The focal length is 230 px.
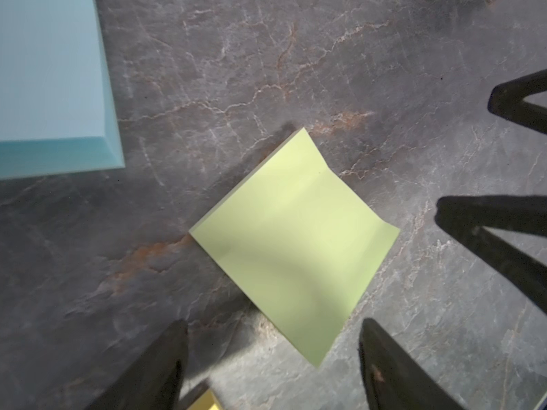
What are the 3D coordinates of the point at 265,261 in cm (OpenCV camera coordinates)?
(-0.4, 2.7, 11.8)

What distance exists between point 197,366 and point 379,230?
0.125 metres

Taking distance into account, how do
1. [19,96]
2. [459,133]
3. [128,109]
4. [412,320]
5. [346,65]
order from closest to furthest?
1. [19,96]
2. [128,109]
3. [346,65]
4. [412,320]
5. [459,133]

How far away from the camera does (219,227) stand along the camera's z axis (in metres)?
0.111

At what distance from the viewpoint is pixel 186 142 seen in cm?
10.7

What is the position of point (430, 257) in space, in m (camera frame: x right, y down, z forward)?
(0.122, 0.038, 0.183)

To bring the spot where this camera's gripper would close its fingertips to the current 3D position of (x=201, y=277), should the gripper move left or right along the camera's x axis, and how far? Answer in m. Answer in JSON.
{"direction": "left", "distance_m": 0.032}

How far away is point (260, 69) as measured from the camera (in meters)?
0.125

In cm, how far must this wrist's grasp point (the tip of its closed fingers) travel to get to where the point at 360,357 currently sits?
4.0

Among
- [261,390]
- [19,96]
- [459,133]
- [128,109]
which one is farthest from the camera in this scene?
[459,133]

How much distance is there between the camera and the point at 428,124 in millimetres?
186

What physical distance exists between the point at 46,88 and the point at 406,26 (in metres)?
0.226

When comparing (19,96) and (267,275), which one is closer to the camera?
(19,96)

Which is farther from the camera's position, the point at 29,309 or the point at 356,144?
the point at 356,144

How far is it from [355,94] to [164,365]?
6.61 inches

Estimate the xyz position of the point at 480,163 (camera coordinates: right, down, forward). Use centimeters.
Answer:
(19.3, -3.7, 21.9)

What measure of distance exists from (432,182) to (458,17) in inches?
6.00

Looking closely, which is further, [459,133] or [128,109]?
[459,133]

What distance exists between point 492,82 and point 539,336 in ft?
0.865

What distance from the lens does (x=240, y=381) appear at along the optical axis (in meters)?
0.115

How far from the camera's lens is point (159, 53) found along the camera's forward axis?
0.339 ft

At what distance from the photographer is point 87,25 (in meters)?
0.080

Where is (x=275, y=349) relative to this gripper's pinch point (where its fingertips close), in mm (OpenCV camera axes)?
(3, 23, 28)

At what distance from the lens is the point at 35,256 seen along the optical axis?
0.084 metres

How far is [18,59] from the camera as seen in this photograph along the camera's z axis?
0.067 metres

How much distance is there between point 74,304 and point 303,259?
0.101 m

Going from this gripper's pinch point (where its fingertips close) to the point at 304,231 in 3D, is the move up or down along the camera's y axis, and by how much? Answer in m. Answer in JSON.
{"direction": "up", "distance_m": 0.036}
